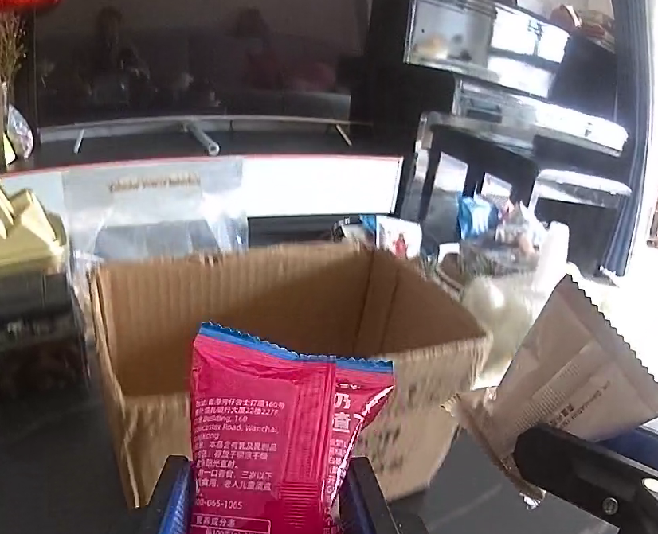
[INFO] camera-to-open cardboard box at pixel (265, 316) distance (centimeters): 39.1
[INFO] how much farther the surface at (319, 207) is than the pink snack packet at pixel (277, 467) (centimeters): 154.6
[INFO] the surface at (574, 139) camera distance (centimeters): 187.4
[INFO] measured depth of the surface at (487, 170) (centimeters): 195.6
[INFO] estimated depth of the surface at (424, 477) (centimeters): 35.3
